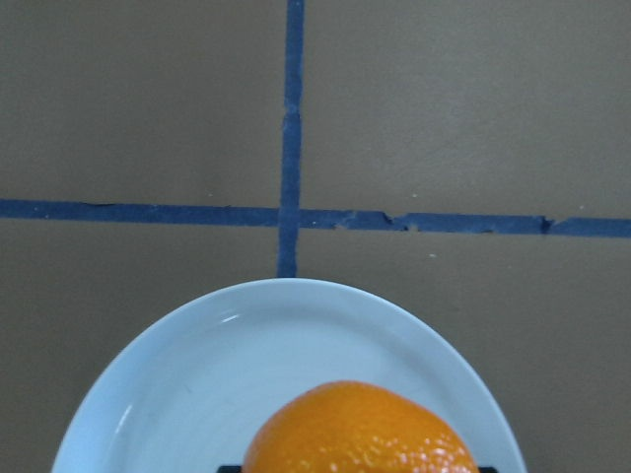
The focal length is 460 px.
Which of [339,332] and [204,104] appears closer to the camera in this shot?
[339,332]

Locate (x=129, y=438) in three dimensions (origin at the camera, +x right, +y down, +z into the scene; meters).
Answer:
(-0.081, 0.088, 0.196)

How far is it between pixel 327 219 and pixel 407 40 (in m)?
0.113

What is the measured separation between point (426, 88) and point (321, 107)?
0.058 meters

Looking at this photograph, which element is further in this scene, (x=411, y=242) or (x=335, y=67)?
(x=335, y=67)

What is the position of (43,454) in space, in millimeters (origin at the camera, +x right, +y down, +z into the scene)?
(-122, 99, 203)

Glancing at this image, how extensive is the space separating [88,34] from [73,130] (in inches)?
2.34

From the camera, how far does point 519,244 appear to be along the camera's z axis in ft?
0.732

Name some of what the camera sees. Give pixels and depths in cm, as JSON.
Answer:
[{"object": "orange", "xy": [360, 429], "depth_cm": 14.5}, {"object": "plate", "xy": [197, 393], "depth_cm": 20.2}]

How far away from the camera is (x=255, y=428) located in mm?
201

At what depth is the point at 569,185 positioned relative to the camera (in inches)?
9.04

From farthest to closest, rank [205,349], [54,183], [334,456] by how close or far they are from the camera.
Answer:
1. [54,183]
2. [205,349]
3. [334,456]

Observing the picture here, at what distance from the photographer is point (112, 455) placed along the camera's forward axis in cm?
19.4

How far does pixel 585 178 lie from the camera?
23.1 centimetres

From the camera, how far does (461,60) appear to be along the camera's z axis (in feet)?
0.820

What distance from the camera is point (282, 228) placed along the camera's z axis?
8.92 inches

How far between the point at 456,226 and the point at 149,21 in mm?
205

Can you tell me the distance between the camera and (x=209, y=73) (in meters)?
0.249
